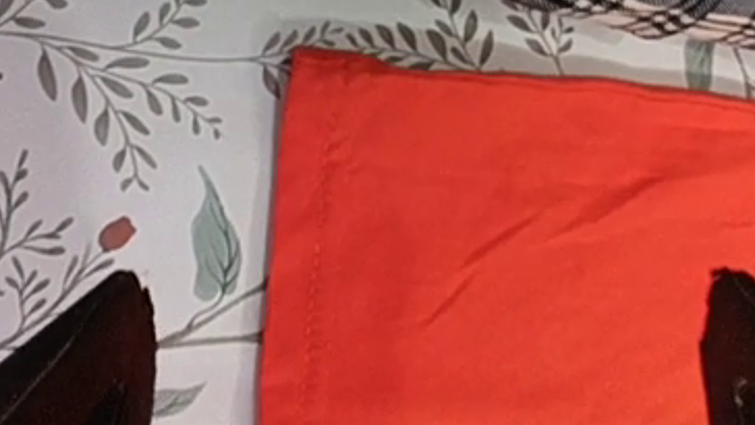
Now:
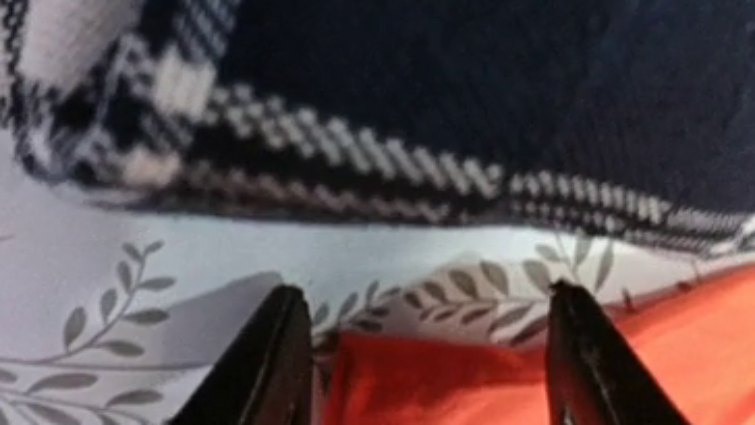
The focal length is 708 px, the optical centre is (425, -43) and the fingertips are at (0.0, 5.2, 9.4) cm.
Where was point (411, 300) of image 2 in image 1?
[350, 39]
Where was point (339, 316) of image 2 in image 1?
[303, 40]
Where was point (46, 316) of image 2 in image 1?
[125, 16]
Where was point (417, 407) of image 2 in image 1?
[341, 82]
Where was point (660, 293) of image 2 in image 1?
[529, 74]
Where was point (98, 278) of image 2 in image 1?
out of view
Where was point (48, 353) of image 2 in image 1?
[122, 42]
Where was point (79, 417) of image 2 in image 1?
[133, 90]
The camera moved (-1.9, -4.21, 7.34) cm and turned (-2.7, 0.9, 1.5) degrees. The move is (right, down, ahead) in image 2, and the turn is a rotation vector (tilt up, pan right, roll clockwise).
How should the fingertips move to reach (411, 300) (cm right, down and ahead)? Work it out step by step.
Same point in image 1: (350, 39)
Lens distortion: too large to triangulate
Depth by eye ~ 10.4 cm
Right of the camera ~ -0.2 cm
Down from the camera ~ 5.5 cm
Offset = (right, down, depth) - fingertips = (-0.2, 5.5, 10.4) - (0.0, 5.2, 9.4) = (-0.2, 0.3, 1.0) cm
Between the fingers? maybe
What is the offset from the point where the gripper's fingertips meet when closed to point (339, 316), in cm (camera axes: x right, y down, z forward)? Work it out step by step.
Same point in image 1: (303, 40)
Lens distortion: too large to triangulate
Depth by eye ~ 9.8 cm
Right of the camera ~ -1.3 cm
Down from the camera ~ 5.5 cm
Offset = (right, down, depth) - fingertips = (-1.3, 5.5, 9.8) - (0.0, 5.2, 9.4) = (-1.3, 0.3, 0.4) cm
Between the fingers? yes
